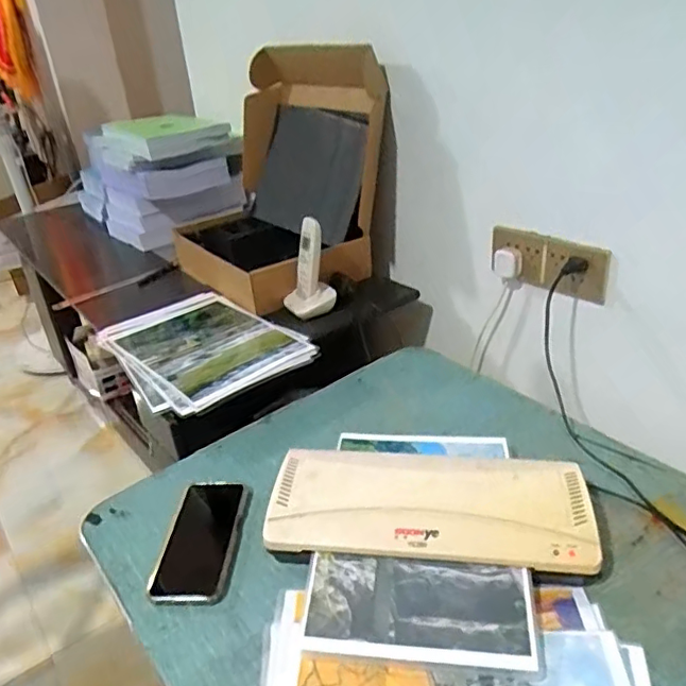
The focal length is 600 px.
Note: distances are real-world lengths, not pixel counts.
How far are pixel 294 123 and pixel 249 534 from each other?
3.067 feet

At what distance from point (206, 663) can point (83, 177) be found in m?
1.683

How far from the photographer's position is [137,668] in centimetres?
101.9

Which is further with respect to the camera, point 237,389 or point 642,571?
point 237,389

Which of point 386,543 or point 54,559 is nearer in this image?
point 386,543

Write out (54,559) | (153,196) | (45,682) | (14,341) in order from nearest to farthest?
(45,682) → (54,559) → (153,196) → (14,341)

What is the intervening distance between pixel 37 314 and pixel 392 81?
1876mm

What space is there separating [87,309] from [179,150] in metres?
0.442

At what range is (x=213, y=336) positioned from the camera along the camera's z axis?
39.31 inches

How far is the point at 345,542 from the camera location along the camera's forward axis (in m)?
0.618

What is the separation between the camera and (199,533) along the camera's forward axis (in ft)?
2.224

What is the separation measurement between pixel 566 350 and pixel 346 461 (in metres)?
0.458

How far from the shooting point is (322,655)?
0.544 metres

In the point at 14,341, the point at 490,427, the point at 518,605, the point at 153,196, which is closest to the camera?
the point at 518,605

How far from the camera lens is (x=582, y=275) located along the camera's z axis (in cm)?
86.8

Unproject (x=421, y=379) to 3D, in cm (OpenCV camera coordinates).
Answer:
(12.2, 5.7, 93.3)

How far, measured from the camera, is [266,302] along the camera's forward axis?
1082 millimetres

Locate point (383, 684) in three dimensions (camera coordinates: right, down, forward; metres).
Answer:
(0.036, 0.297, 0.520)

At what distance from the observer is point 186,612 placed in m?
0.606

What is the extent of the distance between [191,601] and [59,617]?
69.4cm

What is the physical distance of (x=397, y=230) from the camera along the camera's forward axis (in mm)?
1217

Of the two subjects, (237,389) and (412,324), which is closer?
(237,389)

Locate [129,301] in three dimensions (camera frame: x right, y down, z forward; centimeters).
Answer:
(-44.4, -8.7, 124.1)
